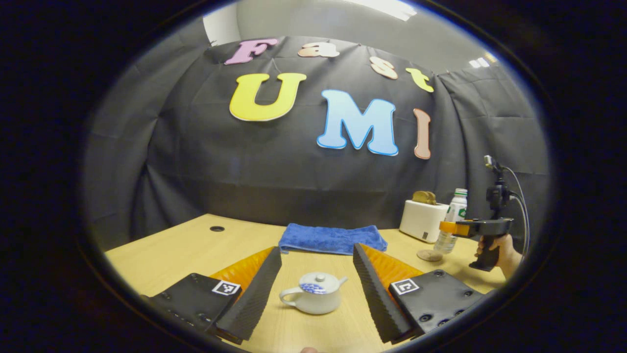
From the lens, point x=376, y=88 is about 639 mm away.
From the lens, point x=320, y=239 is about 462 mm away.
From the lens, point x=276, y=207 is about 634 mm away.
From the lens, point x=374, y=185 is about 646 mm away.
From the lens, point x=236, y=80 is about 591 mm away.
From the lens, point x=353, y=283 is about 273 mm away.
